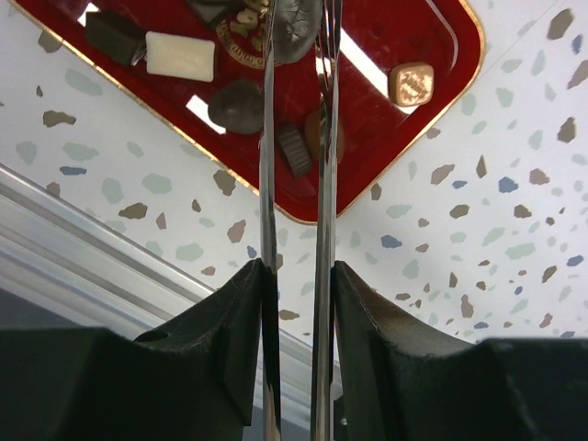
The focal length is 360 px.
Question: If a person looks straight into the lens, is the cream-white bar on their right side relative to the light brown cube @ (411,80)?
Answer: yes

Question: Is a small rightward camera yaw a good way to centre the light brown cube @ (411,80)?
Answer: yes

